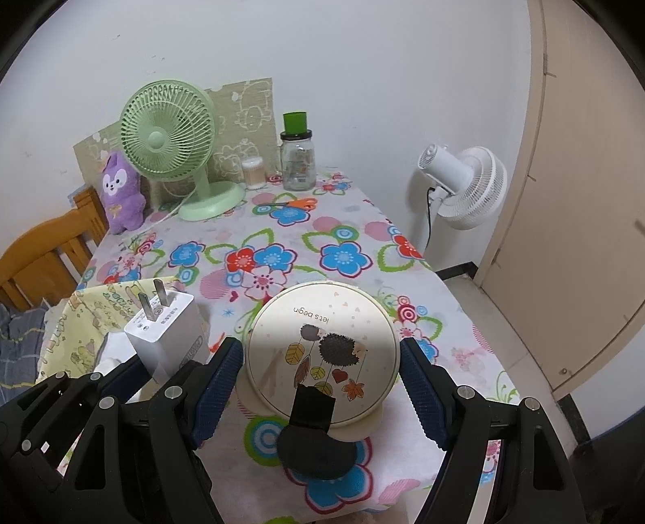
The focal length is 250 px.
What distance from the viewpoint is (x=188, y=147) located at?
0.37 m

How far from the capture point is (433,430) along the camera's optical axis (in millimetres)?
65

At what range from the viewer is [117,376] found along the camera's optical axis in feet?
0.28

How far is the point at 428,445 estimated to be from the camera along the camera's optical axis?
0.589 ft

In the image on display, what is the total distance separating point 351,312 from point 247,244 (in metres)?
0.34

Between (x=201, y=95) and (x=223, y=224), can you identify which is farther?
(x=223, y=224)

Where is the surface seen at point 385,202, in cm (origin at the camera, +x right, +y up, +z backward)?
(22.2, 21.1, -85.1)

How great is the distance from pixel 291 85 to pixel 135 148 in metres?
0.41

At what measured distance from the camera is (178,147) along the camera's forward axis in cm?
36.0

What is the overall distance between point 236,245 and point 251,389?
0.36 metres

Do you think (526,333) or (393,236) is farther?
(526,333)

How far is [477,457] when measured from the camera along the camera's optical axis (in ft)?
0.13

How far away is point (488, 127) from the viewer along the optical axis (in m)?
0.73

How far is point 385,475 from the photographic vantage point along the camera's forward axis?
0.16 metres

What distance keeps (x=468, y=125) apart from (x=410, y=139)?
0.895 ft

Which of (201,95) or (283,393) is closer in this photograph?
(283,393)

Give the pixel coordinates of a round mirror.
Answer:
[322,352]

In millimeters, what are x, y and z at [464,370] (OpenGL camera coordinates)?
(167, -124, -239)
